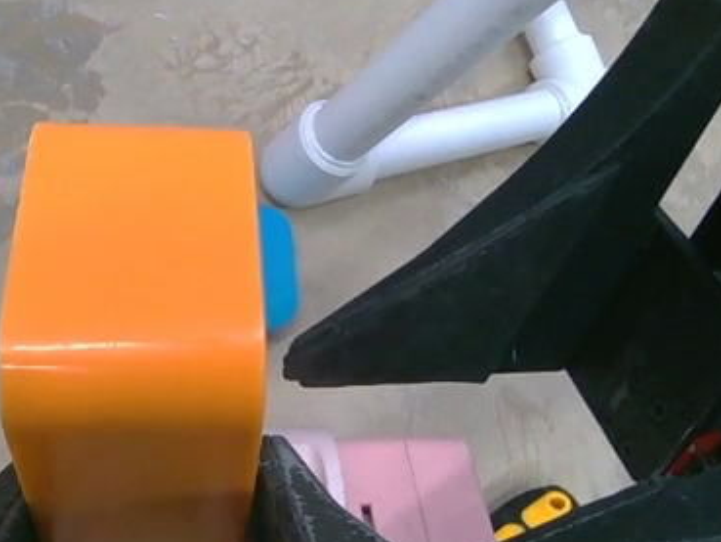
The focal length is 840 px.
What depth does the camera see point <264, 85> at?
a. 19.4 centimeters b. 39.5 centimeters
b.
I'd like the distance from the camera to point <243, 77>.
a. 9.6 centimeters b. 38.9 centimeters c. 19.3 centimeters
b.
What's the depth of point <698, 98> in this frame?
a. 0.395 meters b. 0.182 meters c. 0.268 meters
b.
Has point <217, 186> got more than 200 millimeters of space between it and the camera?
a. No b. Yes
a.
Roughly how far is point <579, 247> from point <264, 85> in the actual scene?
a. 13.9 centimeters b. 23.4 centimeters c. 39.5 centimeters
b.
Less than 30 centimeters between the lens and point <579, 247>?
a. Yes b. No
a.
